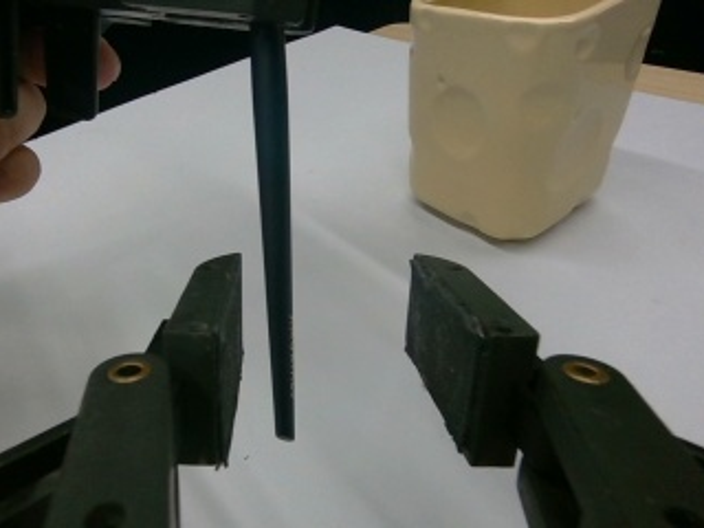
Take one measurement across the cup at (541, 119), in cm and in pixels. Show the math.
True size ≈ 9.5 cm
Edges: (410, 119), (621, 119)
Size in the image = 621 − 410 = 211 px
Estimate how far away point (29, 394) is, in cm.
21.8
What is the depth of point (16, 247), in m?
0.318
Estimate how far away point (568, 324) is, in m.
0.200
